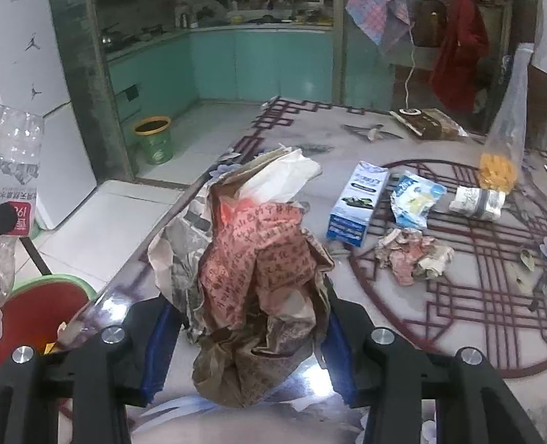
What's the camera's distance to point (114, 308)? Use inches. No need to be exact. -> Approximately 12 inches
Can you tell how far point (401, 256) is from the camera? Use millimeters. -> Approximately 330 millimeters
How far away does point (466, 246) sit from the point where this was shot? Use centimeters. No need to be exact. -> Approximately 37 centimeters
